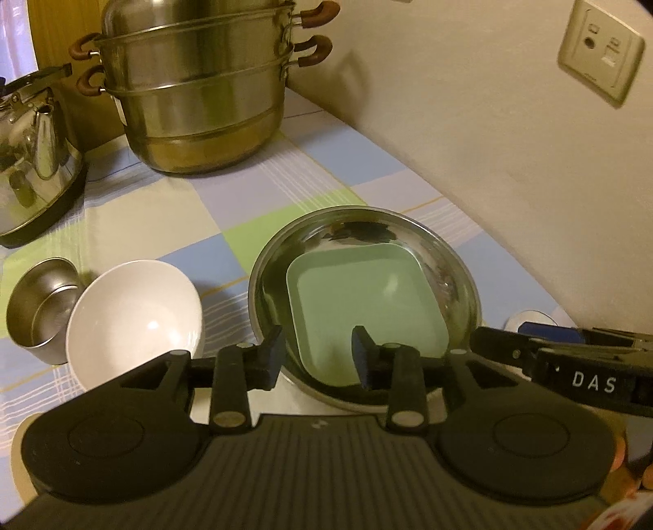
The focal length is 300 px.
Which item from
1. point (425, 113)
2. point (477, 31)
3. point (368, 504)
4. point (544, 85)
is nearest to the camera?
point (368, 504)

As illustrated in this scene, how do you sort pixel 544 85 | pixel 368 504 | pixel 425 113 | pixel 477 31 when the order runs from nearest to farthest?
pixel 368 504 < pixel 544 85 < pixel 477 31 < pixel 425 113

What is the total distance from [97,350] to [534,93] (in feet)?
1.65

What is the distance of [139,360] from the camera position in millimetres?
224

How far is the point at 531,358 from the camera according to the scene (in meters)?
0.12

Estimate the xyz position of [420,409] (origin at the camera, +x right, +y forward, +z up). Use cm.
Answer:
(2.4, 6.3, -3.6)

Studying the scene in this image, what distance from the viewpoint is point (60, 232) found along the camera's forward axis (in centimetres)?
32.5

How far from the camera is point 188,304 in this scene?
8.46 inches

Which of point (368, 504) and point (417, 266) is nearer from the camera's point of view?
point (368, 504)

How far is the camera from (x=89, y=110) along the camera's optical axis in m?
0.39

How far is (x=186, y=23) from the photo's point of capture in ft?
0.74

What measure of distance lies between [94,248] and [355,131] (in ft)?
1.49

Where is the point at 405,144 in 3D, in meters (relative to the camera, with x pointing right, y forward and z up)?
(0.135, 0.442, 0.180)

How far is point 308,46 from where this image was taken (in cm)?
37.5

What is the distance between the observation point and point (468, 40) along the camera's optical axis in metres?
0.27

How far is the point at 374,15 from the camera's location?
35.6 cm

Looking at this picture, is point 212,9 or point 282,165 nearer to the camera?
point 212,9

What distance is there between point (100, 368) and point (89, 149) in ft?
1.56

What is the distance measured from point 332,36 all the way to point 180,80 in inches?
12.74

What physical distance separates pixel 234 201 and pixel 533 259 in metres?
0.40

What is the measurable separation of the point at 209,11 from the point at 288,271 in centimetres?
29.9

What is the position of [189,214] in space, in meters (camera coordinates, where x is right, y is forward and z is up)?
(-0.163, 0.356, 0.056)
